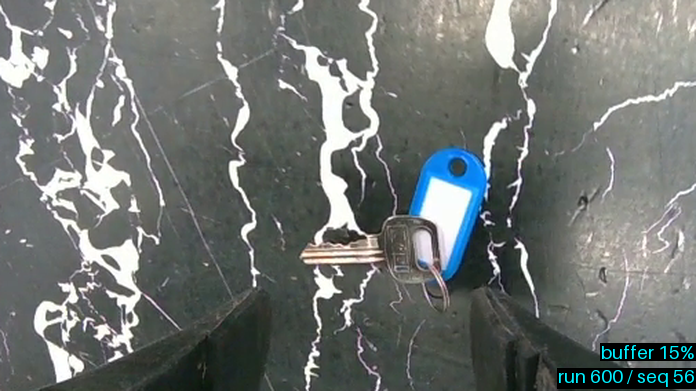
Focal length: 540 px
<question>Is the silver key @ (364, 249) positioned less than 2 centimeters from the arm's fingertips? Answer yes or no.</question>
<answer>no</answer>
